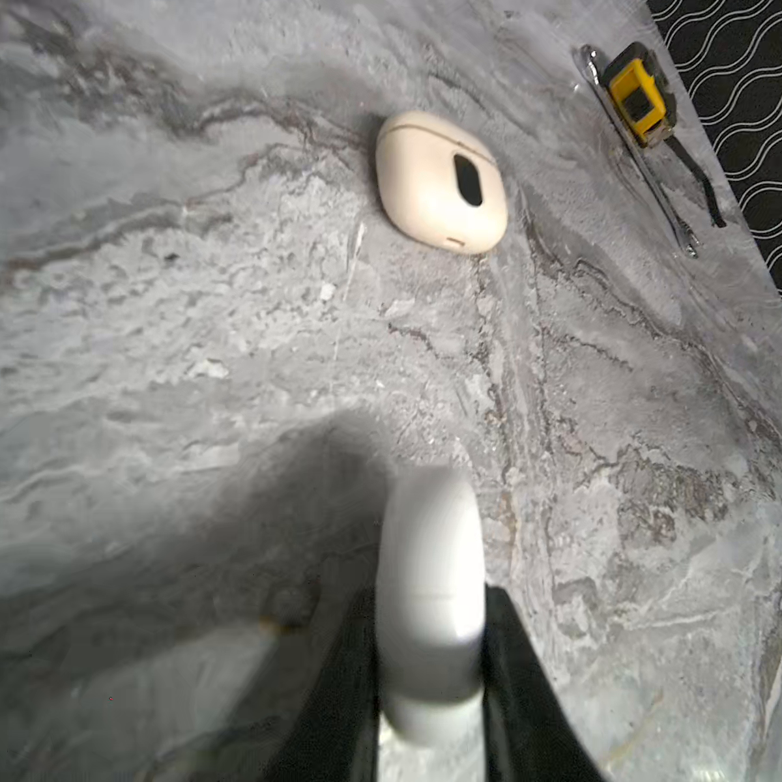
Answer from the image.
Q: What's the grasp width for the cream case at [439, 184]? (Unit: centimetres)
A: 5.2 centimetres
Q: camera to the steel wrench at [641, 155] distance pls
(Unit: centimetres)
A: 36.7 centimetres
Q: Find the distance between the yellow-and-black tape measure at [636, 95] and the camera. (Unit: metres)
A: 0.347 metres
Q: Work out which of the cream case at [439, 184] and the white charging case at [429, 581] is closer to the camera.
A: the white charging case
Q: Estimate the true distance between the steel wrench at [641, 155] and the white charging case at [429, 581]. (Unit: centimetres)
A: 39.5 centimetres
